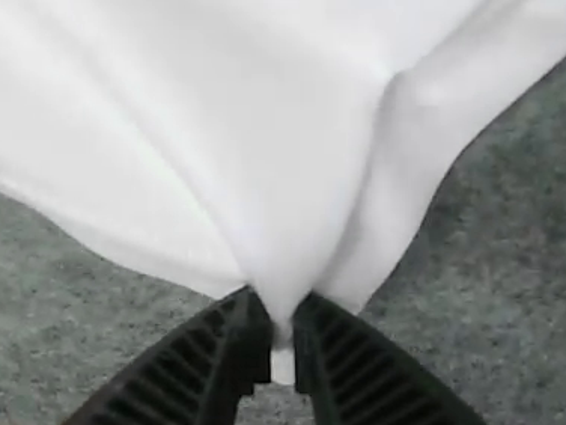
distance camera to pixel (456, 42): 11 cm
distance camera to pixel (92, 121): 13 cm
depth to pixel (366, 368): 10 cm
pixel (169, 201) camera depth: 13 cm
